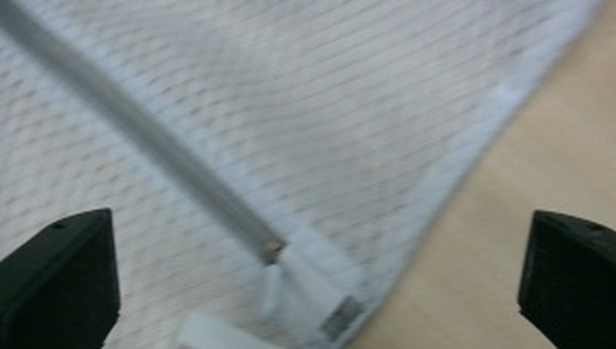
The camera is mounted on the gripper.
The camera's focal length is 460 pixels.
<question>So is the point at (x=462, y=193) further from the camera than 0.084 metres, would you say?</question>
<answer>Yes.</answer>
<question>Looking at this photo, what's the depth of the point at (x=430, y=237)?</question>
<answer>0.156 metres.</answer>
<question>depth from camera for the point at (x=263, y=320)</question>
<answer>I'd say 0.145 metres.</answer>
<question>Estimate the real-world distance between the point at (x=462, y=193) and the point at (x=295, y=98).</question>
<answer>Close to 0.068 metres.</answer>
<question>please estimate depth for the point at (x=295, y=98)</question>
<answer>About 0.170 metres from the camera.</answer>
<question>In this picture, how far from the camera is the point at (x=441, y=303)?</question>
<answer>Estimated at 0.149 metres.</answer>
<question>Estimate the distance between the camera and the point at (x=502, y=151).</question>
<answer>Estimated at 0.165 metres.</answer>
